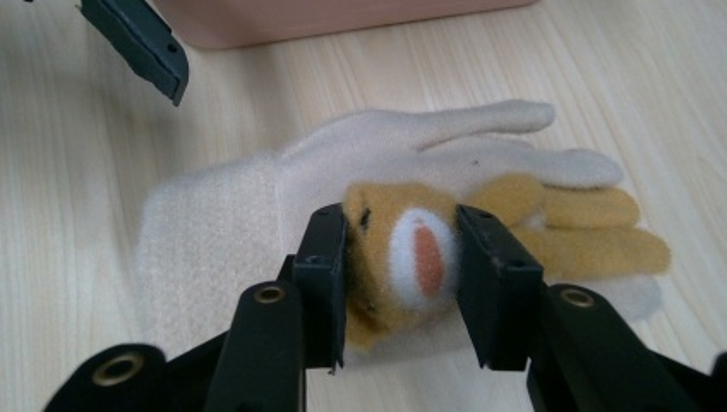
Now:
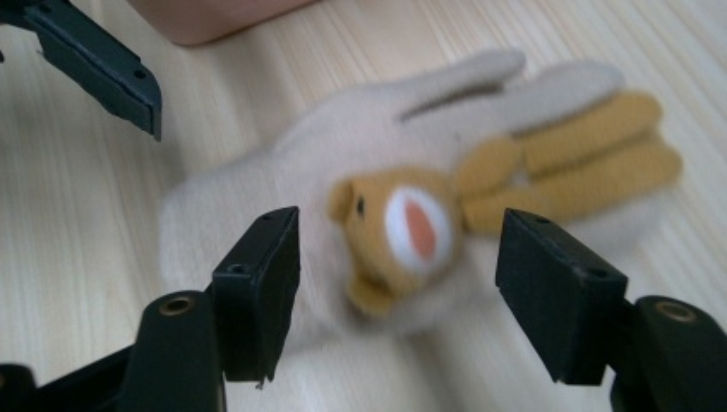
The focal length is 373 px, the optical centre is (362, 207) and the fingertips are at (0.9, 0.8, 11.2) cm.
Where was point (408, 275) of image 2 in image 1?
[404, 309]
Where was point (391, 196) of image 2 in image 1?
[401, 216]
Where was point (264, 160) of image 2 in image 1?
[268, 165]
